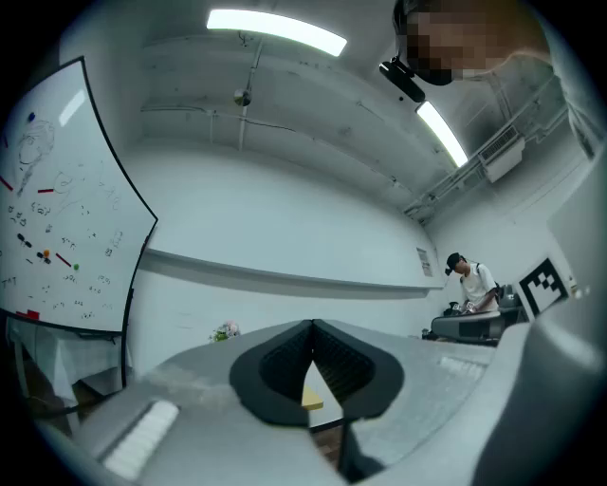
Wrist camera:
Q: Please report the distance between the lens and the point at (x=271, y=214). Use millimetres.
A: 1303 mm
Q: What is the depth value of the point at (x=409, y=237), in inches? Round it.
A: 86 in
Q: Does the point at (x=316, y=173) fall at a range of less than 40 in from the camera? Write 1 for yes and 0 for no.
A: 0
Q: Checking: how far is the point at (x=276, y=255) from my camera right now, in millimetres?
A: 1146 mm
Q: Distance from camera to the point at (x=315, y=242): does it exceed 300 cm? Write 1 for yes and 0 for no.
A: 0
